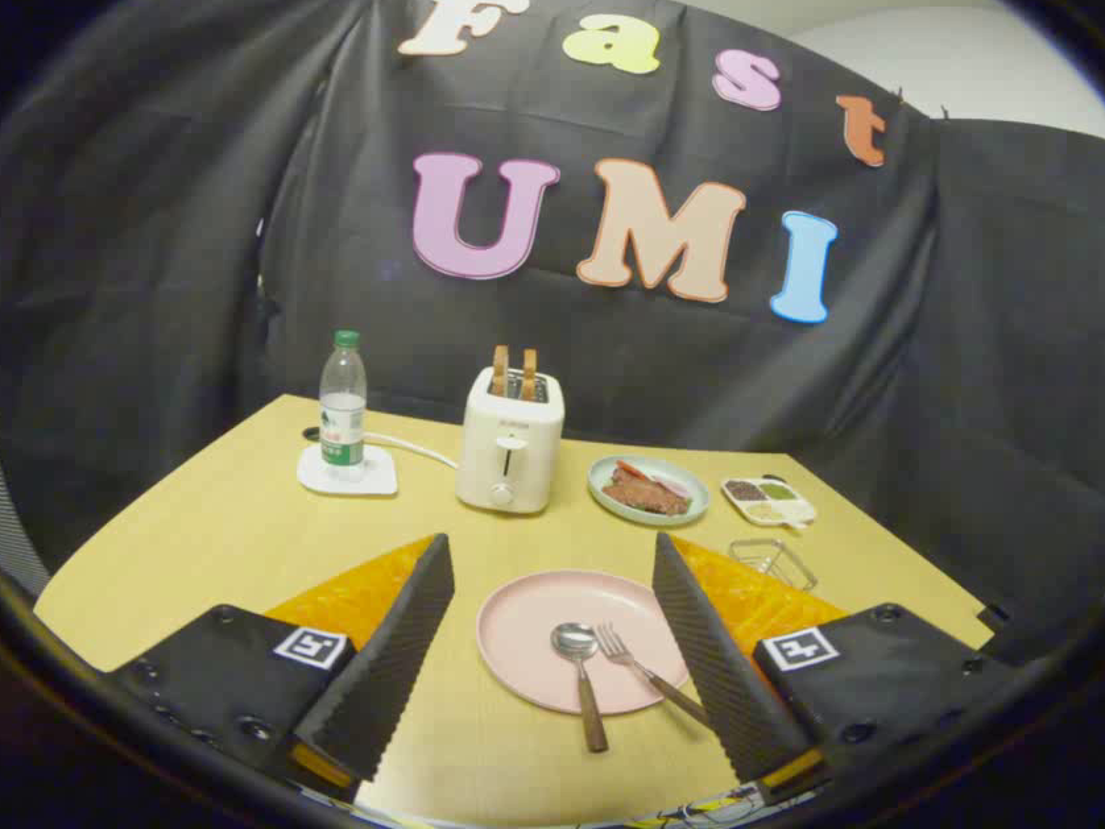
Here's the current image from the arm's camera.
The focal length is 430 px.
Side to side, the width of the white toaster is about 11.7 centimetres.
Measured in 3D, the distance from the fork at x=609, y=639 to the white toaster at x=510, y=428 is 29.7 centimetres.
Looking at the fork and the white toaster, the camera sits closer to the fork.
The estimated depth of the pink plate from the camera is 38.2 centimetres.
